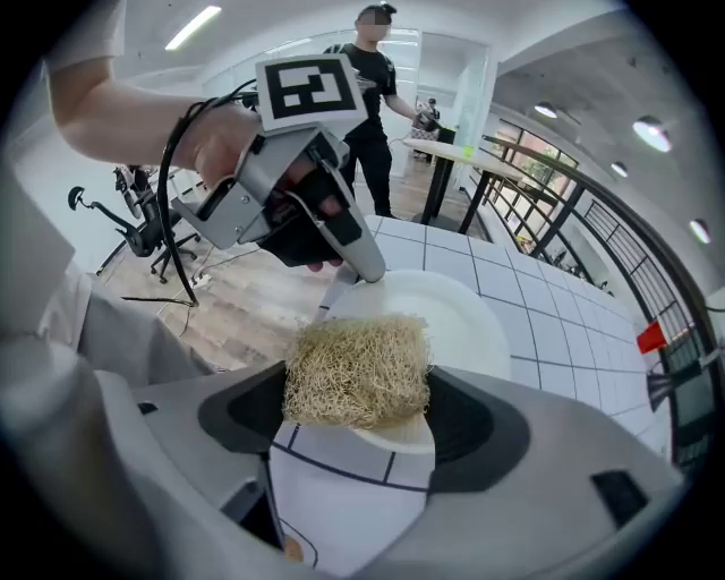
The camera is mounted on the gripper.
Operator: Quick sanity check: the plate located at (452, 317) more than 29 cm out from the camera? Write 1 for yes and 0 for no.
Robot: 0
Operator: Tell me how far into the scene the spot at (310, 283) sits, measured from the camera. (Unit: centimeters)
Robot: 112.5 cm
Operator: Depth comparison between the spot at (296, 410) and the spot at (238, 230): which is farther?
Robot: The spot at (238, 230)
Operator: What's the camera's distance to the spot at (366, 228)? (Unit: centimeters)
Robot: 12.8 cm
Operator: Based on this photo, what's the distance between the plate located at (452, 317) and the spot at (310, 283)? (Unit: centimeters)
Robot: 105.7 cm
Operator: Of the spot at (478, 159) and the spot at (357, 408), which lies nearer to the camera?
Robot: The spot at (357, 408)
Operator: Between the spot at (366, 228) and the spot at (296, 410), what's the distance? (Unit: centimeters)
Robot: 12.6 cm
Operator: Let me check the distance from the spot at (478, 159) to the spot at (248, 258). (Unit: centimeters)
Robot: 186.9 cm
